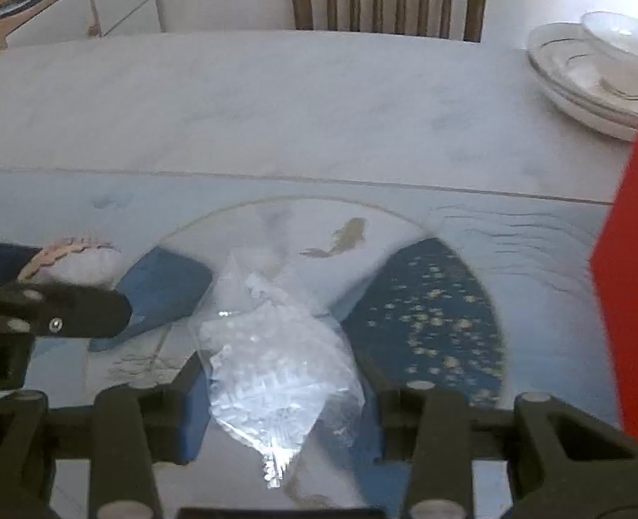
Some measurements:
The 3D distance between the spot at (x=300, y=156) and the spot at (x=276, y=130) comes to 0.047 m.
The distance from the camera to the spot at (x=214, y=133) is 0.463 m.
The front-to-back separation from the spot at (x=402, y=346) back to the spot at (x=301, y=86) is 0.220 m.
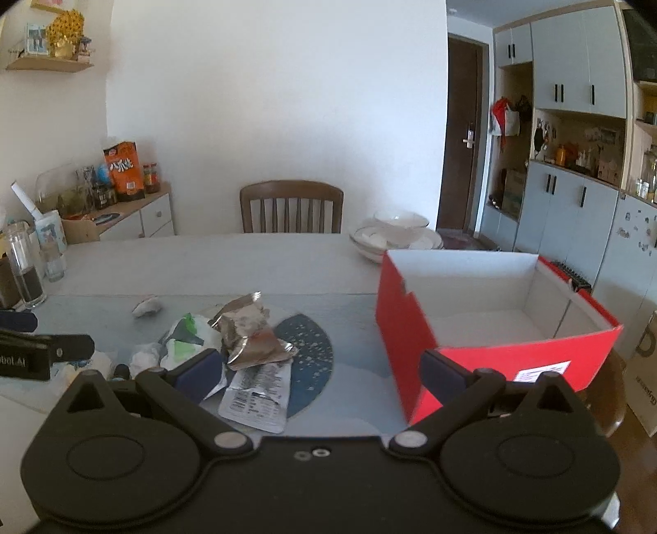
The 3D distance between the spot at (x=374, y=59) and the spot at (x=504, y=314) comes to 1.193 m.
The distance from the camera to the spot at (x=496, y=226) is 2.660 m.
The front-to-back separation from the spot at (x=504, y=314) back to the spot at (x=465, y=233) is 2.672 m.
